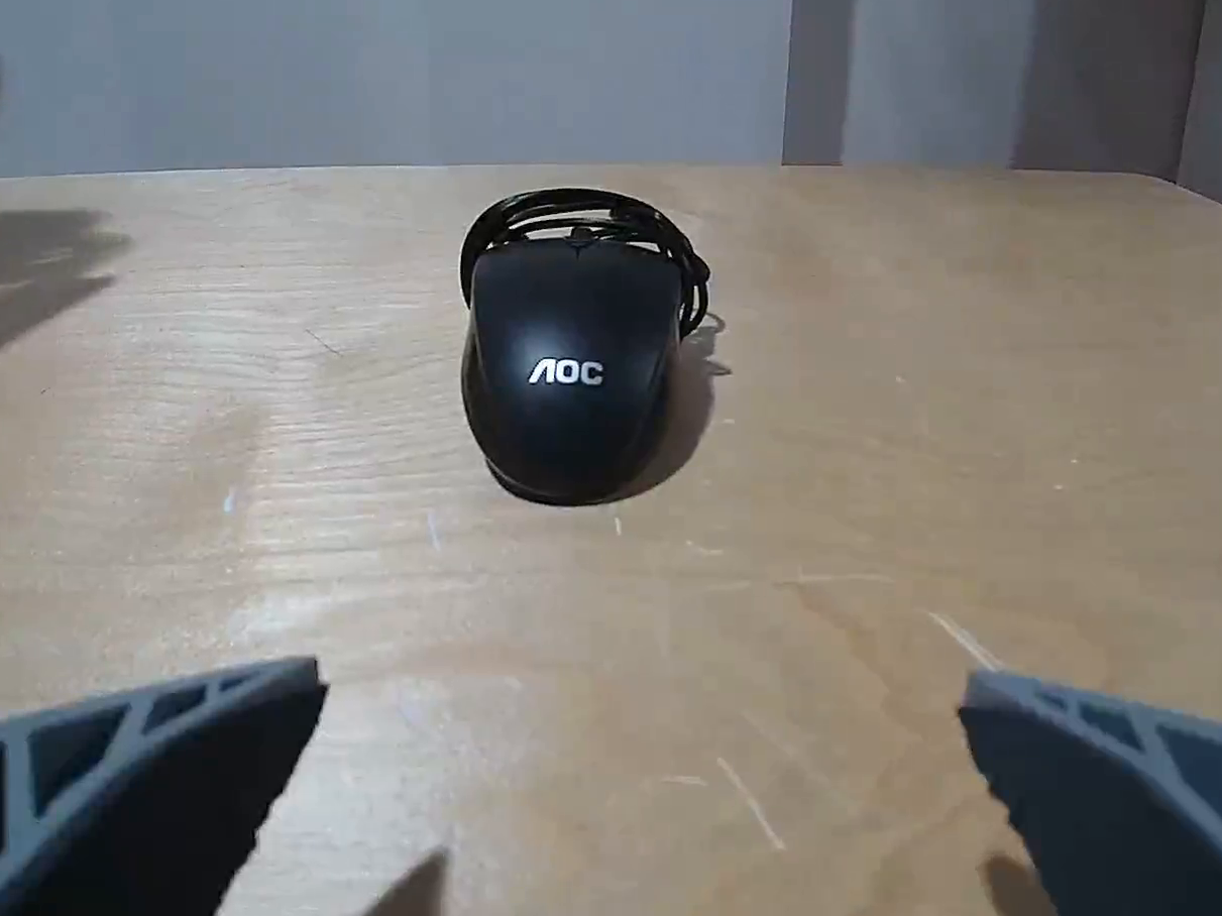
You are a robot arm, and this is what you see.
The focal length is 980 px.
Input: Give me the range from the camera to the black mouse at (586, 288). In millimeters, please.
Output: About 251 millimeters.
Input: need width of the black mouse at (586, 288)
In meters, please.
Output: About 0.053 meters.
